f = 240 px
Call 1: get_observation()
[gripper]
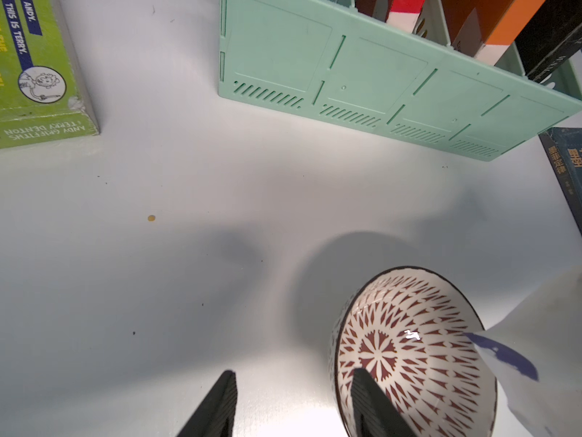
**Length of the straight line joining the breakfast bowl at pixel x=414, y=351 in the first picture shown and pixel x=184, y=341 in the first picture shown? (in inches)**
I get 6.6in.

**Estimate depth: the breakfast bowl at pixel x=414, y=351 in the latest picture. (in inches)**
The depth is 7.2in.

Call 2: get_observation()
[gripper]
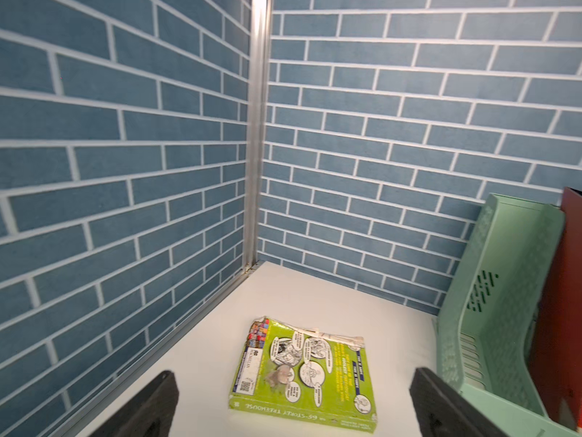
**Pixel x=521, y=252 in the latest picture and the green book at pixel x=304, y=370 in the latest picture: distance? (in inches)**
Estimated: 16.3in.

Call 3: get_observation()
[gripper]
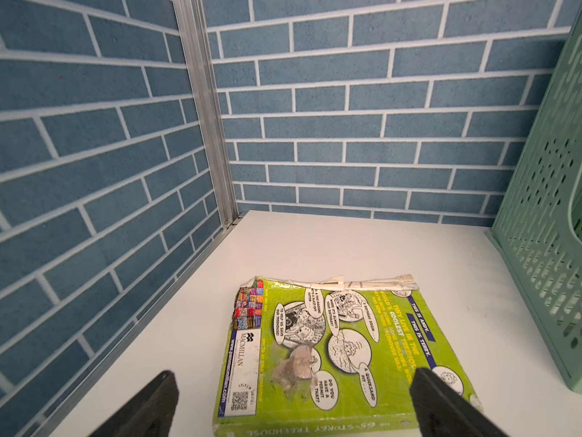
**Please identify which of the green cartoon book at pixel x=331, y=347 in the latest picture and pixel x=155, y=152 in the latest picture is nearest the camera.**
It's the green cartoon book at pixel x=331, y=347 in the latest picture.

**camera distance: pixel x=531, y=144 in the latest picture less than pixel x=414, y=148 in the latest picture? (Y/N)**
Y

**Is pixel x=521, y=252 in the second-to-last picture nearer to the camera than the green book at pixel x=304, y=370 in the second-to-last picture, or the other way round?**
Should be the green book at pixel x=304, y=370 in the second-to-last picture.

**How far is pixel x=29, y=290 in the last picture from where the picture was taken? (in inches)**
I'd say 9.4in.

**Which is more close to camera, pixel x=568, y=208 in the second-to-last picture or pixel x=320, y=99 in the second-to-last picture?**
Pixel x=568, y=208 in the second-to-last picture is closest.

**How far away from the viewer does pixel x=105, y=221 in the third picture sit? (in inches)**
Approximately 12.2in.

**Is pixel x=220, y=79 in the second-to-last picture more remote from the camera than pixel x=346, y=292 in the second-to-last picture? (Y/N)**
N

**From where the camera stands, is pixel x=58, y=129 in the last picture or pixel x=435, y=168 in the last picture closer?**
Pixel x=58, y=129 in the last picture is closer.

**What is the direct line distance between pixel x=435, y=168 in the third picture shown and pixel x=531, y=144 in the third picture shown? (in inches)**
That's roughly 4.7in.

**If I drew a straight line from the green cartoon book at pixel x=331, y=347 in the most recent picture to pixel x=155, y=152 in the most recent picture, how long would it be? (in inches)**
They're about 14.1in apart.

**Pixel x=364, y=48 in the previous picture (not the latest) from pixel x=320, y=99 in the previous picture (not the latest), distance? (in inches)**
That's roughly 4.8in.

